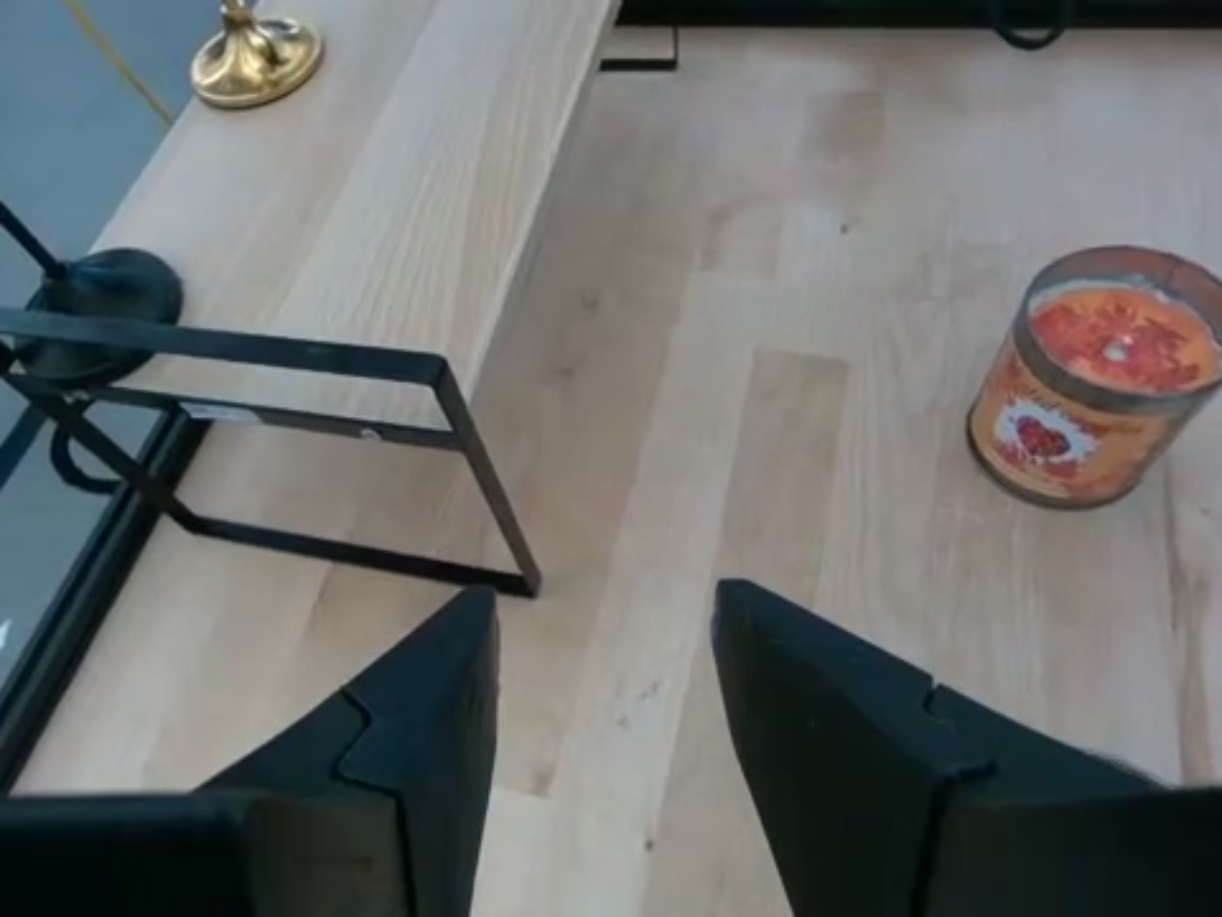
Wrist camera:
If you covered the right half of this photo with your hand, would most of the orange jar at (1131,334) still be visible?
Answer: no
If I poke the orange jar on its right side, will it slide toward the centre of the photo?
Answer: yes
If you counted objects on each side of the photo's vertical midline, which side's count, right or left, would include the gold candle stick holder at (258,59)?
Answer: left
